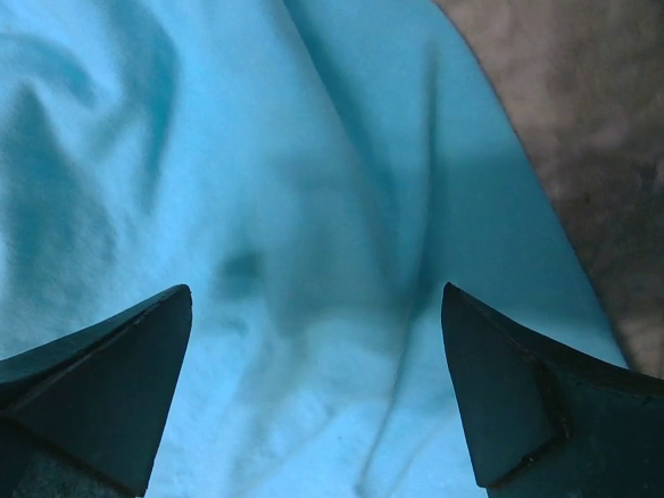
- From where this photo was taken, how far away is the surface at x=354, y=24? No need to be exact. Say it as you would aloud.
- Thirteen centimetres
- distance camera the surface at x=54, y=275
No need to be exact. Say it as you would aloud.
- Eighteen centimetres
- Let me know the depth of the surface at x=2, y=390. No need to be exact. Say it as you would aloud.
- Seven centimetres
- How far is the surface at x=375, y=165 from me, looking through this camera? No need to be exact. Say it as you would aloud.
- Fourteen centimetres
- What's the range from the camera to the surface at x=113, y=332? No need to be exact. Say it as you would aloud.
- Ten centimetres
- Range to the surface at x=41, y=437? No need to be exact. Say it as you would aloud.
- Seven centimetres
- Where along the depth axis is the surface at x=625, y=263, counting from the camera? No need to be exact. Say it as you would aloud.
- Fifteen centimetres
